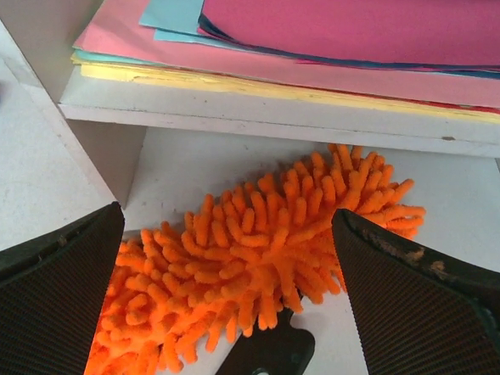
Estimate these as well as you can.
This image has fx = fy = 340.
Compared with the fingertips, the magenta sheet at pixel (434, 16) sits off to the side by 11.1 centimeters right.
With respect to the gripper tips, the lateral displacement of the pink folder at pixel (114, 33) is 5.6 centimeters left.
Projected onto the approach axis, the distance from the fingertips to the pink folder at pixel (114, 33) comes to 7.5 centimeters.
